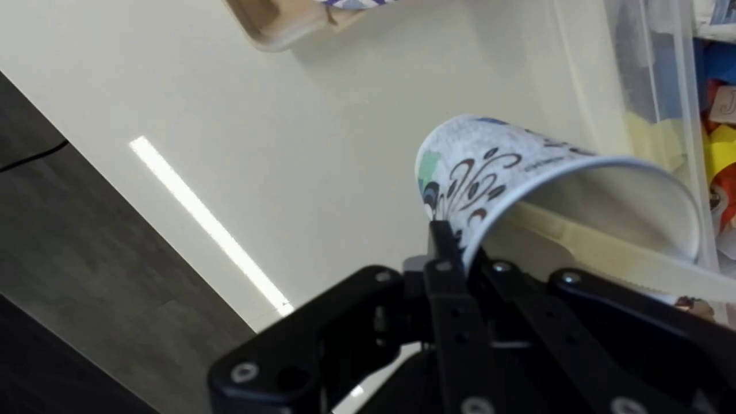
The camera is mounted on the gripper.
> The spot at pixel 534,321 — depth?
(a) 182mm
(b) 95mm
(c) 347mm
(b) 95mm
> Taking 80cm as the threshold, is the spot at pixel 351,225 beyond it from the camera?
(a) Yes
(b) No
(b) No
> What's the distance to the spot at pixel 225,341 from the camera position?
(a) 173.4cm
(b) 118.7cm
(a) 173.4cm
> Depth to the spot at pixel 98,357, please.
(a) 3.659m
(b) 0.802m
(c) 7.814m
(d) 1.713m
(d) 1.713m
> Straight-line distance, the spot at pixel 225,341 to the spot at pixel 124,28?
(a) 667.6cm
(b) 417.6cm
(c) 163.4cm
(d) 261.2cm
(c) 163.4cm
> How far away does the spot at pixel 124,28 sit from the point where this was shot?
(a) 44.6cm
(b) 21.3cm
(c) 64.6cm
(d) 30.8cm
(d) 30.8cm
